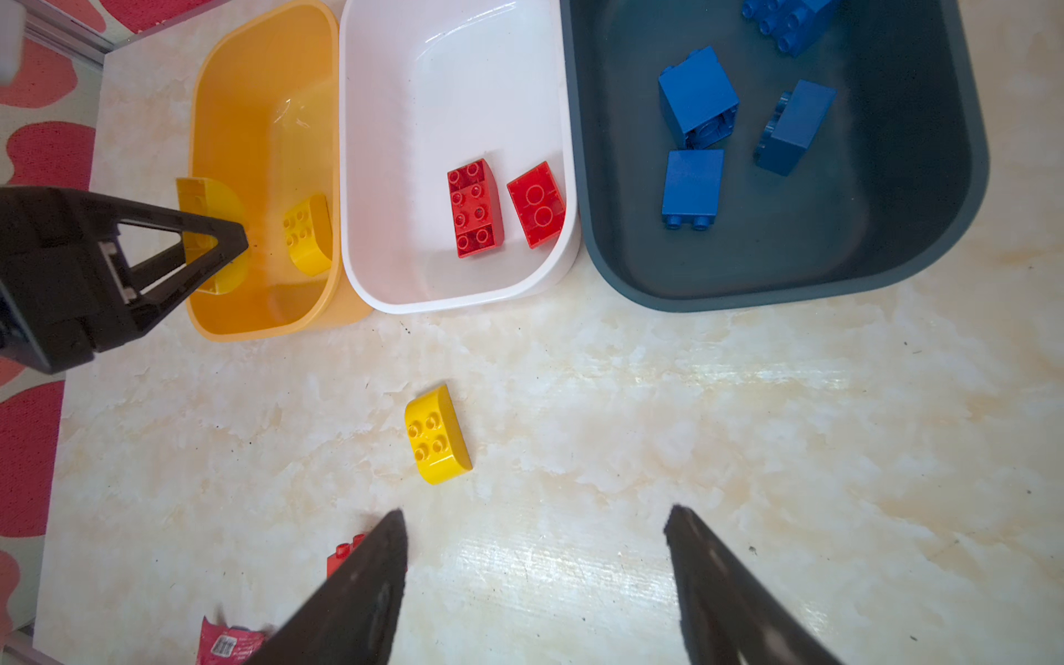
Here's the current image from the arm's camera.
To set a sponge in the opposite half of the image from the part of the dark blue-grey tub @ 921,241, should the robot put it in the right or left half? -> Left.
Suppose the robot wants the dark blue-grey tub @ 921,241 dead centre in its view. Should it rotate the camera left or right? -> Right.
